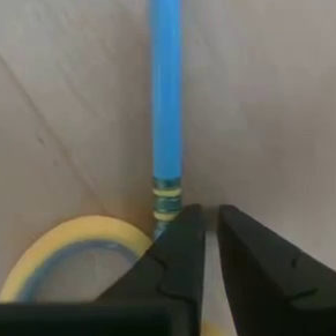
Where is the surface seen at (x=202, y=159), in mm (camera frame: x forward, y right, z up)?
(102, 10, 2)

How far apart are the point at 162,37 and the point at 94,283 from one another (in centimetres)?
7.0

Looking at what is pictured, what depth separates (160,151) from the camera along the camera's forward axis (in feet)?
0.318

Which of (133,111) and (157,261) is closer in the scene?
(157,261)

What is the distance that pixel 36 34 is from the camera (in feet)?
0.296

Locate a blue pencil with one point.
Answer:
(166,81)

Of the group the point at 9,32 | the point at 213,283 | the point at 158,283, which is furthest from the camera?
the point at 213,283

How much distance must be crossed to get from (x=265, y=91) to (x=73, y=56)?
50 mm

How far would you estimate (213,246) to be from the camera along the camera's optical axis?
0.358ft

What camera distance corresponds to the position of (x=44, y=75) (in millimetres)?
93

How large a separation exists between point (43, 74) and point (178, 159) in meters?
0.040

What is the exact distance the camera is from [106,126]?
0.098m

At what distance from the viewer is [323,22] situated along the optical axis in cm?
9.5

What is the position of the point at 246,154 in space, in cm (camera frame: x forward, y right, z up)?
(10.3, 2.2, 0.4)

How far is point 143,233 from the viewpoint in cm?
10.3

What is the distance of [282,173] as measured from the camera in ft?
0.346

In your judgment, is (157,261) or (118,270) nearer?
(157,261)

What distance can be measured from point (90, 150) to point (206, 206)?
35 millimetres
